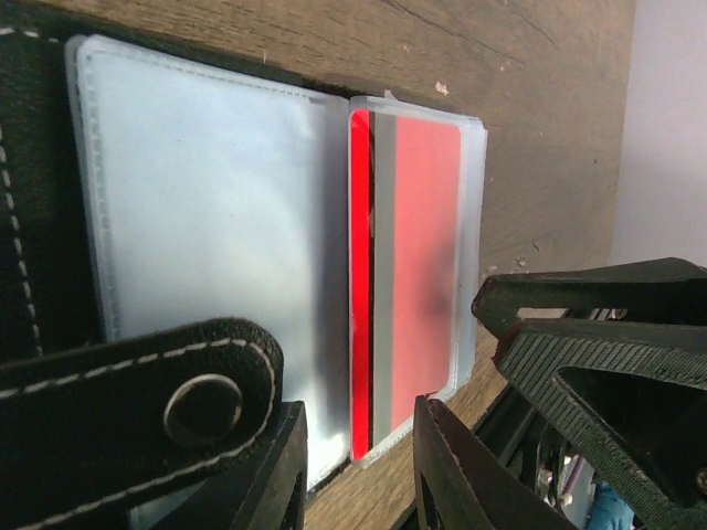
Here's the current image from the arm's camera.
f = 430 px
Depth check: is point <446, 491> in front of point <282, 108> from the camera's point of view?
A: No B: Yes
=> B
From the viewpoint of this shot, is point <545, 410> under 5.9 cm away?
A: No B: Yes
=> A
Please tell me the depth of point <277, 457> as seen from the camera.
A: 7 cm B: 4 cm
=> A
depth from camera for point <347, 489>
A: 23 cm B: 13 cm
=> B
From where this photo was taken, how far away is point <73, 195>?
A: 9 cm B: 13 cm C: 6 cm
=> C
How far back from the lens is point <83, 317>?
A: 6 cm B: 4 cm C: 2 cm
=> A
